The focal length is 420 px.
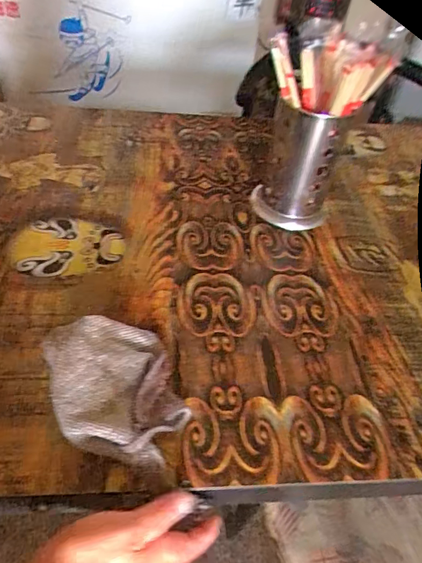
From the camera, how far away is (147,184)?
66.8cm

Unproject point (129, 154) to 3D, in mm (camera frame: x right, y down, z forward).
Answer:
(-140, -216, 724)

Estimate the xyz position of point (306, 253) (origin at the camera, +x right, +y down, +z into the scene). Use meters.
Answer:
(0.132, -0.039, 0.584)

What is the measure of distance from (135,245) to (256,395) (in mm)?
258

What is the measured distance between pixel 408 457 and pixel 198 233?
0.365 m

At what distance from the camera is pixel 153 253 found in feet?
1.806

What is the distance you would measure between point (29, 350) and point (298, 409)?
0.279m

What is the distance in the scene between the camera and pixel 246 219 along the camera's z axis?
0.627 m

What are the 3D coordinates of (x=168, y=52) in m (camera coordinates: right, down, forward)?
(-0.203, -1.091, 2.015)

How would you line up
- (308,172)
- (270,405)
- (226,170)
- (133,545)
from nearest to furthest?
(133,545) → (270,405) → (308,172) → (226,170)

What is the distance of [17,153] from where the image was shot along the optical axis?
69.2cm

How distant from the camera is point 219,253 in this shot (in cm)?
56.7

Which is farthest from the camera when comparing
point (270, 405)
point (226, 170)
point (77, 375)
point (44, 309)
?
point (226, 170)

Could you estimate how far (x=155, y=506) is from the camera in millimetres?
308

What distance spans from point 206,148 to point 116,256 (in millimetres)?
325

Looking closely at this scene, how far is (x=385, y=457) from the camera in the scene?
1.290 feet

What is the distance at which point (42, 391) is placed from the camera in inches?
15.85

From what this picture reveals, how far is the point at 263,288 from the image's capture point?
1.745 ft

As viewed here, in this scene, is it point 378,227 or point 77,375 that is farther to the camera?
point 378,227

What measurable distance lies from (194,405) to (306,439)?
11.1cm

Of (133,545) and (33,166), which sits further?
(33,166)

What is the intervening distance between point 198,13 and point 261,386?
2.063 meters

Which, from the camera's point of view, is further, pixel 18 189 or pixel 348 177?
pixel 348 177
